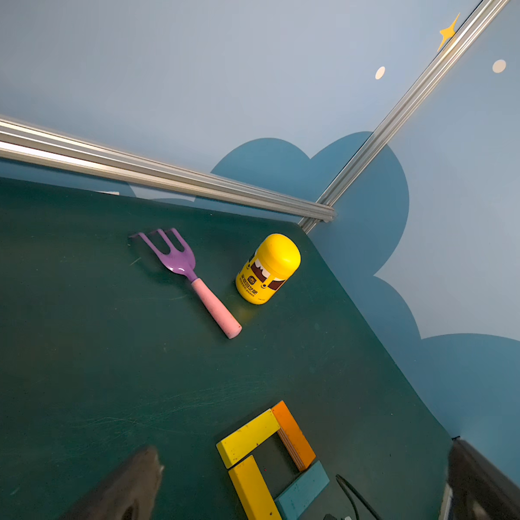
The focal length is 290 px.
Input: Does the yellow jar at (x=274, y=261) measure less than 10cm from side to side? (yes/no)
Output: yes
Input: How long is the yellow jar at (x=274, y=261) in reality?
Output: 12.2cm
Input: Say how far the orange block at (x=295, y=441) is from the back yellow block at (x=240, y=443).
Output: 8.5cm
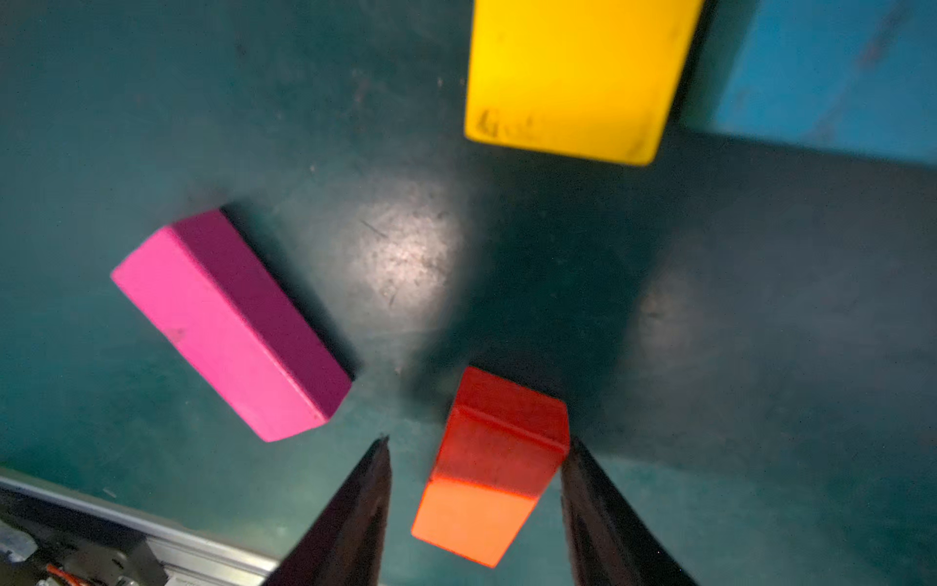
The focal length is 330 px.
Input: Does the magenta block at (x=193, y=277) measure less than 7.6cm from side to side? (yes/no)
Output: yes
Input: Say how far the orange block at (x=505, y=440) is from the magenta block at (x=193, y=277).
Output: 8.5cm
